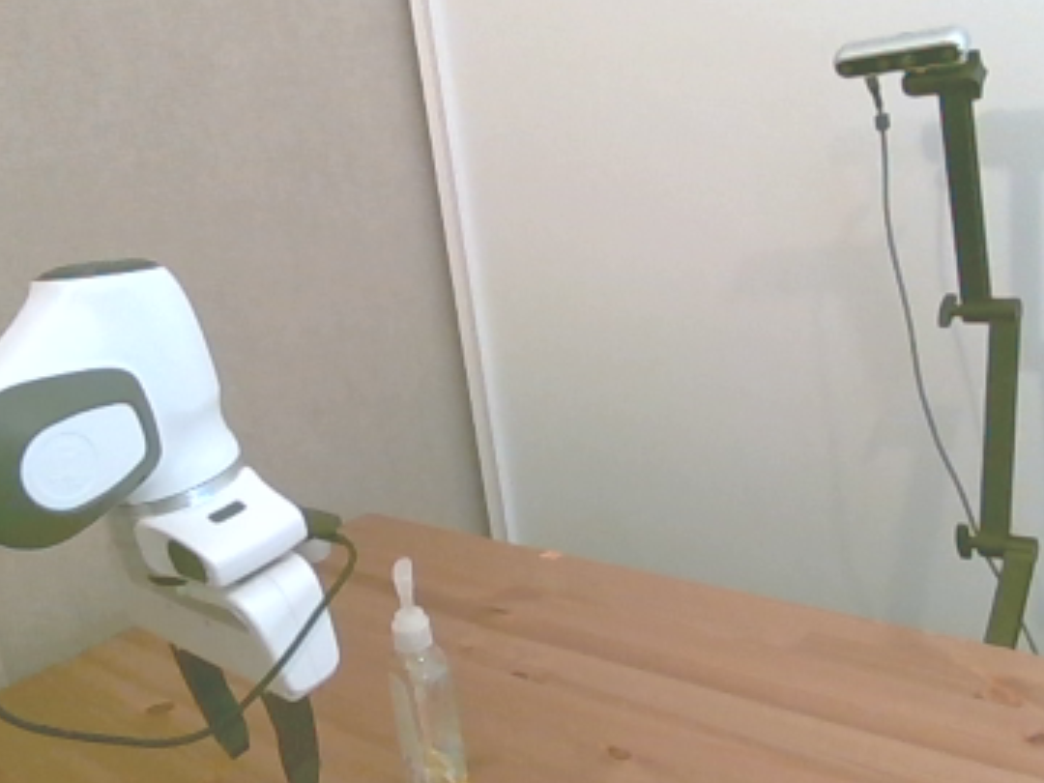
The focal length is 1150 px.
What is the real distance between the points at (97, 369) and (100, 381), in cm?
0.9
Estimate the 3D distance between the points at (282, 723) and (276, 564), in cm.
11.0
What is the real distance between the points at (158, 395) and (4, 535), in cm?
11.0
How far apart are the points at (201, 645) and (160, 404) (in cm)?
17.0
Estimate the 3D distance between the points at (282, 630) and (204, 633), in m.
0.09
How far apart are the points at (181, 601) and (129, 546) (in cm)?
6.3
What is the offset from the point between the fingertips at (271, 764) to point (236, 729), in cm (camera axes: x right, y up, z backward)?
-2.9, 1.6, -2.5
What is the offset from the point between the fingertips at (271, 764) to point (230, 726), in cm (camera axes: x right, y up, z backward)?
-3.3, 1.9, -2.1
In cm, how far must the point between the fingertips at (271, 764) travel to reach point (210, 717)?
5.3
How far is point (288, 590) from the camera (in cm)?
64.8
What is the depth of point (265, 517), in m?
0.66
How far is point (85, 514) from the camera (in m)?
0.59
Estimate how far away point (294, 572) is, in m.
0.65
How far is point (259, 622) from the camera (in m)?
0.64
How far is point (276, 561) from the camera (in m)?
0.66
